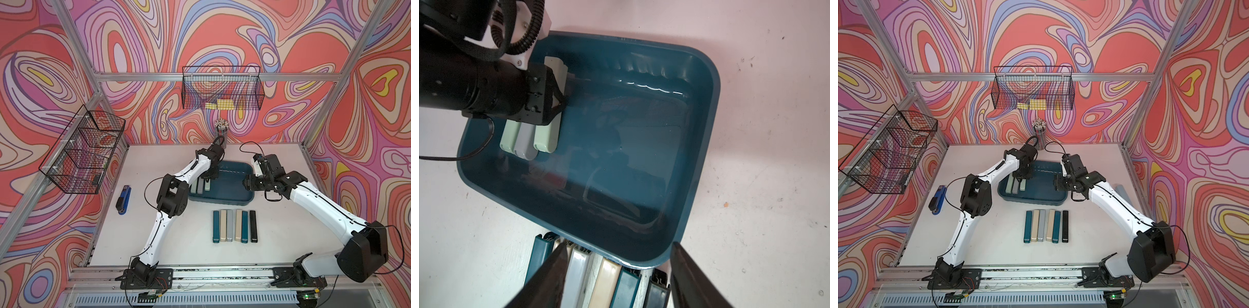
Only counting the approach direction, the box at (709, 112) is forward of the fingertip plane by 12.6 centimeters.
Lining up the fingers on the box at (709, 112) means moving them 9.5 centimeters right and 4.1 centimeters up.
